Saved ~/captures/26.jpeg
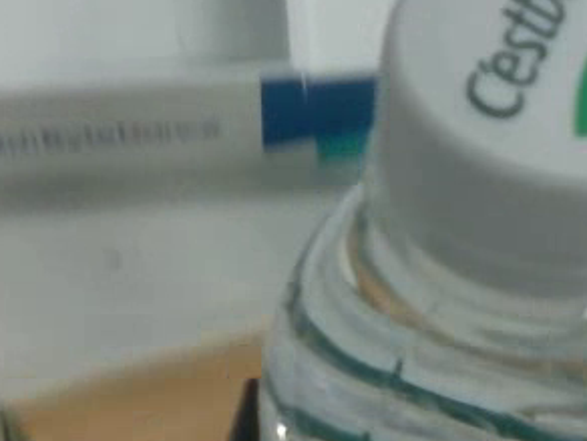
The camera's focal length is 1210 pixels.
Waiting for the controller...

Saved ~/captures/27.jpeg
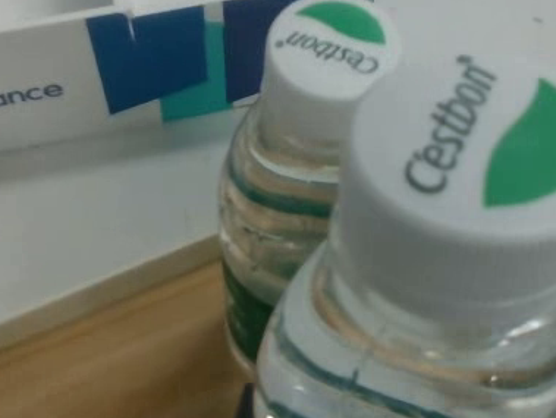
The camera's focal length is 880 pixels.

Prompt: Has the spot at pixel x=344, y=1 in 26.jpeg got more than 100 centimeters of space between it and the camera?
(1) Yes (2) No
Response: 2

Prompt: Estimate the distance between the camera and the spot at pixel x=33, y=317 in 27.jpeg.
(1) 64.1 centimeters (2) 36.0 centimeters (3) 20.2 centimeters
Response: 2

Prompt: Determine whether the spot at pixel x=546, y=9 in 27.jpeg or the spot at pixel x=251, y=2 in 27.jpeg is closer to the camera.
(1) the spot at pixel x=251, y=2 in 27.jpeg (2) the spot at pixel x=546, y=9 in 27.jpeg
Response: 1

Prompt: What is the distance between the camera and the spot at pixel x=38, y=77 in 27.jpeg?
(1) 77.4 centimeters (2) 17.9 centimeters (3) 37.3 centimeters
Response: 3

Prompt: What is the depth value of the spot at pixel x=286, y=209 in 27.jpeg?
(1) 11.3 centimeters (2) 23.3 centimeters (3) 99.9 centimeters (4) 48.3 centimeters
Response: 2

